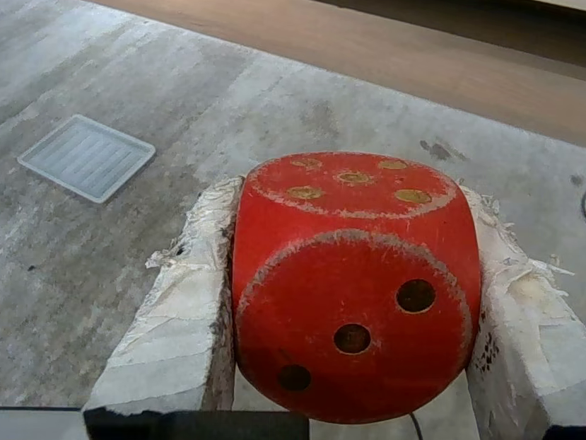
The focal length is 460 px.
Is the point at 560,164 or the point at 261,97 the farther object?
the point at 261,97

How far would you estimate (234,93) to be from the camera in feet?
3.807

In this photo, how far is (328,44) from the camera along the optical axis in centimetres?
127.7

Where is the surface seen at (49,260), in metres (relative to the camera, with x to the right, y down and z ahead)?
(-0.466, 0.078, 0.883)

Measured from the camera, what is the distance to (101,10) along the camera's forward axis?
1.466 metres

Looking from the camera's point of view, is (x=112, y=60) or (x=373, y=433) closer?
(x=373, y=433)

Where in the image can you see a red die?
[355,284]

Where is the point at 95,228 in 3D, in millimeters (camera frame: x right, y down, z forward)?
(-396, 18, 922)

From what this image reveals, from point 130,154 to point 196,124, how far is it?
0.546 feet

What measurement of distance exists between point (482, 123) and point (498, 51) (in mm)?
312

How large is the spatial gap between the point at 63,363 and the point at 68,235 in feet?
0.885

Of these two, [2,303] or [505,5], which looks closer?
[2,303]

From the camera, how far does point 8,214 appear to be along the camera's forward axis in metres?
0.962

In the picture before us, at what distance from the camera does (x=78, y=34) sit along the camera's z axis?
4.553ft

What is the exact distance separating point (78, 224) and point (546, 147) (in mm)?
1002

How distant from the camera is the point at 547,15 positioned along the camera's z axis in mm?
1295

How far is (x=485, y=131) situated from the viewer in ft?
3.339

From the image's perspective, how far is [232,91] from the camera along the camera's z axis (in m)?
1.165
